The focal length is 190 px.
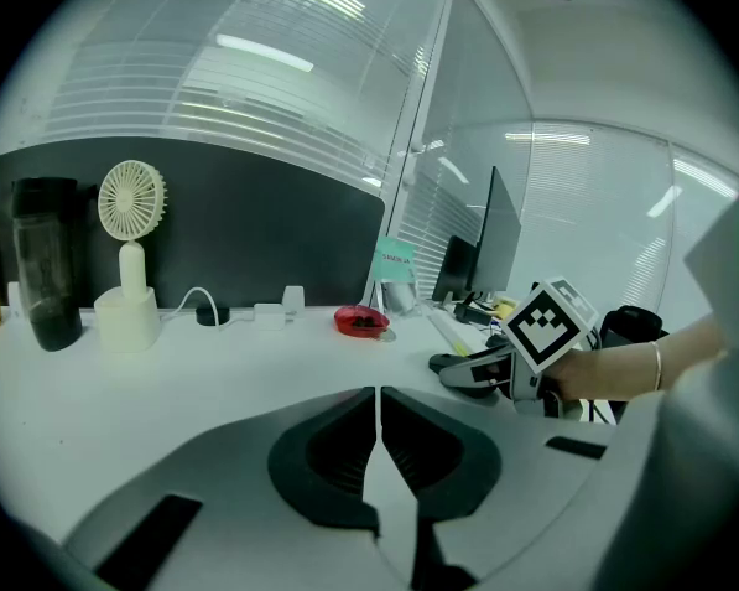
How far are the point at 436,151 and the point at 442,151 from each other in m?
0.034

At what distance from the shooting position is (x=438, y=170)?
0.492 m

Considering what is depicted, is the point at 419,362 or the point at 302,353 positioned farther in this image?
the point at 419,362

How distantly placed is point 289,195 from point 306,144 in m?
0.137

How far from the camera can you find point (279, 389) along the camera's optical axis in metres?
0.175

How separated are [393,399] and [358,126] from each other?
0.489 m

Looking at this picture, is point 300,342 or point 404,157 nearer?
point 300,342

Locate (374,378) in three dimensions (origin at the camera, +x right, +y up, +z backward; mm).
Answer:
(6, -107, -229)

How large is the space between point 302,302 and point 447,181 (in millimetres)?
576

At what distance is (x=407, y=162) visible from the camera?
39.8cm

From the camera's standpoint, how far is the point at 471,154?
0.561 metres

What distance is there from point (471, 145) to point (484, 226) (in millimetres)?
407

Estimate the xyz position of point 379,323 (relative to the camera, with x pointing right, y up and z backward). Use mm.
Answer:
(19, -55, -354)

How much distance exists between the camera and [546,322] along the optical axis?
131 millimetres

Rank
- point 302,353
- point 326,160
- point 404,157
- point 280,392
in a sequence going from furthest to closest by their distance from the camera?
point 404,157
point 326,160
point 302,353
point 280,392

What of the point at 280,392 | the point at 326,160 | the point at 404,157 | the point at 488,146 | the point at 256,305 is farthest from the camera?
the point at 488,146

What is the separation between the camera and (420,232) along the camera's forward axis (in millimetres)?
529

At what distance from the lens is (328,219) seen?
31.0 cm

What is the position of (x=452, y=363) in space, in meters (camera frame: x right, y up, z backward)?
(0.121, -0.100, -0.249)

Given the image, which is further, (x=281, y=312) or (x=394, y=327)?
(x=394, y=327)

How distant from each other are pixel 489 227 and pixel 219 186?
60.5 cm

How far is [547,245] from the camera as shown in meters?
1.024

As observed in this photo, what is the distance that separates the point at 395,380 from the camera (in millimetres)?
232
